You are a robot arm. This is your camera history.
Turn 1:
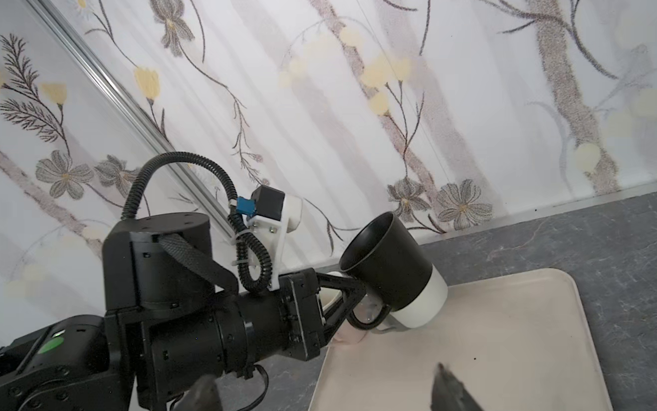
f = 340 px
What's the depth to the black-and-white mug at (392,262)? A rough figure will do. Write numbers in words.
three hundred fifty-two millimetres
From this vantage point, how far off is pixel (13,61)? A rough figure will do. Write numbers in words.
six hundred fifty-three millimetres
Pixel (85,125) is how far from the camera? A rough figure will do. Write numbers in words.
seven hundred twenty-six millimetres
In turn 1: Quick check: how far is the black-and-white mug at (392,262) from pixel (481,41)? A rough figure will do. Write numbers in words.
three hundred fifty millimetres
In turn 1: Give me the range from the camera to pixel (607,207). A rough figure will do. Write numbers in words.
five hundred five millimetres
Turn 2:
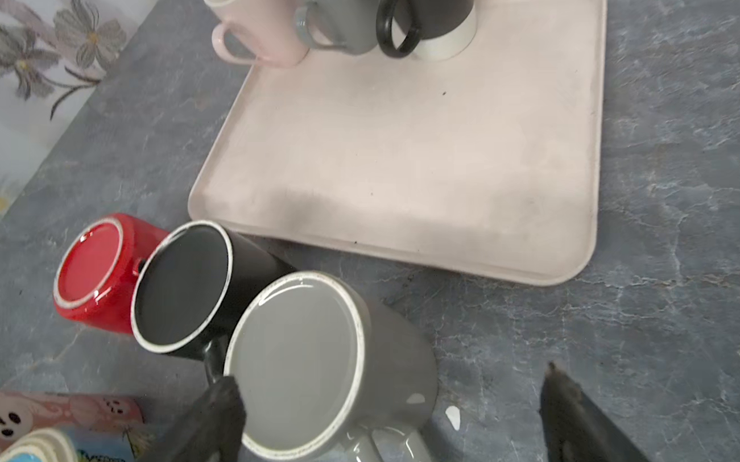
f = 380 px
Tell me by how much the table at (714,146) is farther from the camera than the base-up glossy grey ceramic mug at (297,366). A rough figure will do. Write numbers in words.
fifty-six millimetres
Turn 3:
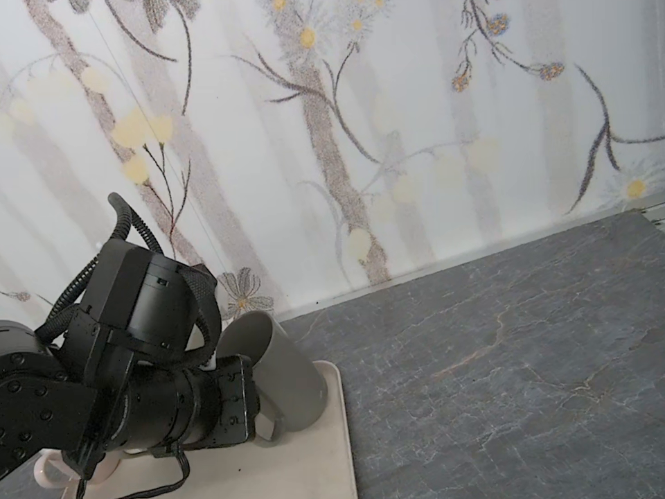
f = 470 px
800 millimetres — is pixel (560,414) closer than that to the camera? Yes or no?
yes
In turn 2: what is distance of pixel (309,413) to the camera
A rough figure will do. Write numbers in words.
one hundred seventy-six millimetres
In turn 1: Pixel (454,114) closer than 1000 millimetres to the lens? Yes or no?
yes
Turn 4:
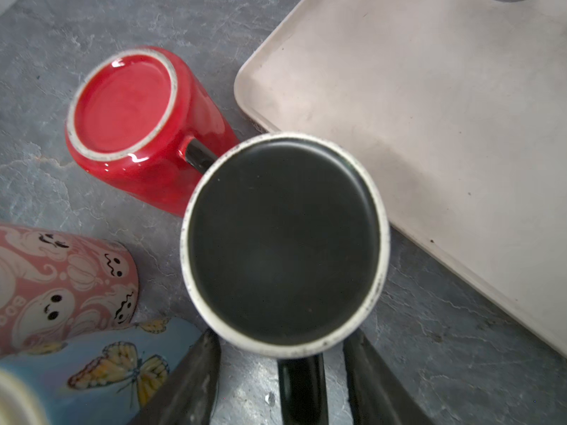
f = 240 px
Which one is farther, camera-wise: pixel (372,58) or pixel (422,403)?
pixel (372,58)
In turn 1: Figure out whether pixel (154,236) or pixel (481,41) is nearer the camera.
pixel (154,236)
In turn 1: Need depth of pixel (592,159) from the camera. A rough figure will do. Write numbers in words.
five hundred fourteen millimetres
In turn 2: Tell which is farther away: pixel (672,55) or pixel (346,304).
pixel (672,55)
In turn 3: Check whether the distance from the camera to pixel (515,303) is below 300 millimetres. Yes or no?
no
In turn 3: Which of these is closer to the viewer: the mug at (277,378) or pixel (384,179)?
the mug at (277,378)
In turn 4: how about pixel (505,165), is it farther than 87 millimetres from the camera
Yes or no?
yes
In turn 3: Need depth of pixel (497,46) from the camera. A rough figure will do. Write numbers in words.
five hundred eighty-six millimetres
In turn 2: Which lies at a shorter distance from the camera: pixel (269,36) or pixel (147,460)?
pixel (147,460)
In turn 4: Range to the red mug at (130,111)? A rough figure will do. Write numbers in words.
one hundred thirty-one millimetres
